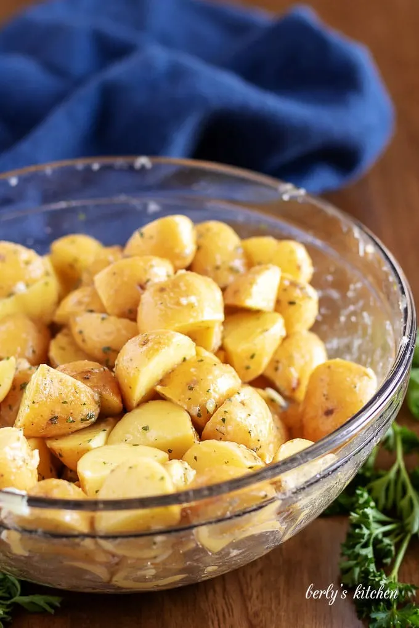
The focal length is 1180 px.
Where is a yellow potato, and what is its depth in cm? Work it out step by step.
Position in the image: (109, 462)
Edges: (77, 475), (159, 449)
Size in the image = √((159 − 77)² + (475 − 449)²) = 86 px
Physical size ≈ 3.8 cm
Distance from the camera = focal length × physical size / size in the image = 1180 × 3.8 / 86 = 52.1 cm
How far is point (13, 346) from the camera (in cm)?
62.2
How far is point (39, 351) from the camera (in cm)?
63.2
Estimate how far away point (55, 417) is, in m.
0.553
